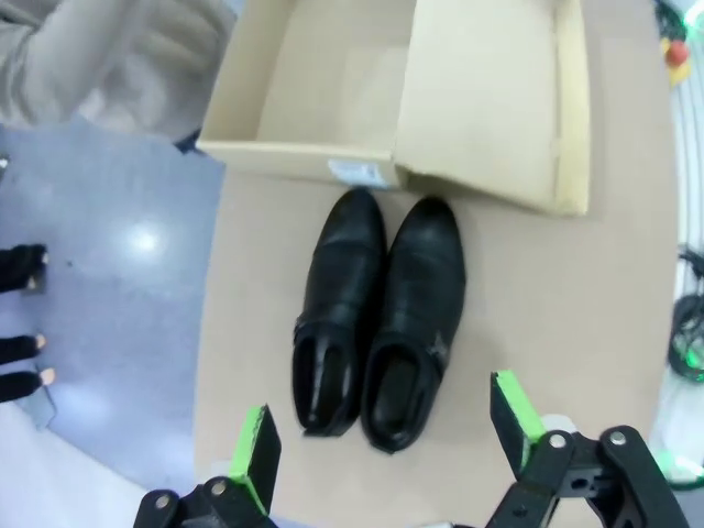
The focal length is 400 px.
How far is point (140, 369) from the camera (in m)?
1.646
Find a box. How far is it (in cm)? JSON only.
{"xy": [353, 92], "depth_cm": 47.8}
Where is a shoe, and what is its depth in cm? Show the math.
Location: (426, 275)
Edge pixels: (391, 452), (442, 202)
Apparent span = sqrt((442 - 391)^2 + (452 - 202)^2) = 255 px
Real span: about 26.4 cm
Distance from the camera = focal length * real span / apparent span = 400 * 26.4 / 255 = 41.4 cm
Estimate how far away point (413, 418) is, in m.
0.369
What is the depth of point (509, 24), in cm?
39.6
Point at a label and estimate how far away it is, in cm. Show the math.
Location: (355, 173)
Edge pixels: (333, 172), (382, 176)
Apparent span = sqrt((382 - 333)^2 + (176 - 172)^2) = 49 px
Real span: about 5.1 cm
Distance from the camera = focal length * real span / apparent span = 400 * 5.1 / 49 = 41.6 cm
